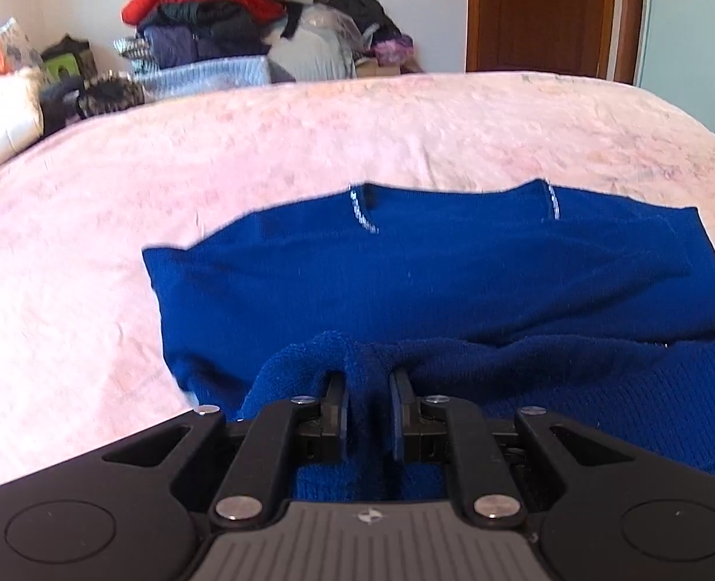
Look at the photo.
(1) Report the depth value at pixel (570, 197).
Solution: Its depth is about 15.0 in.
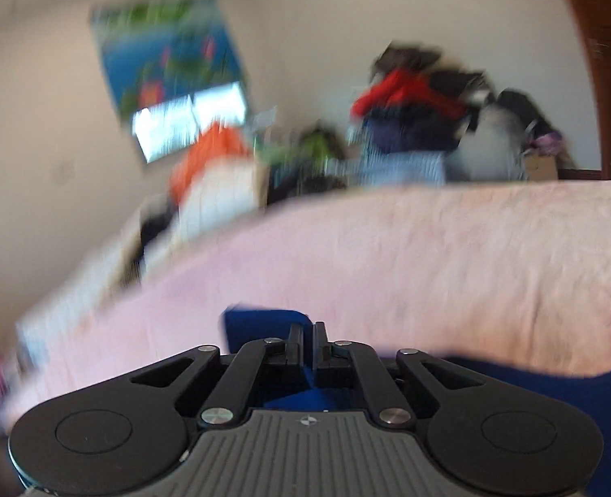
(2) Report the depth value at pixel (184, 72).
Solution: Its depth is about 82.0 in.
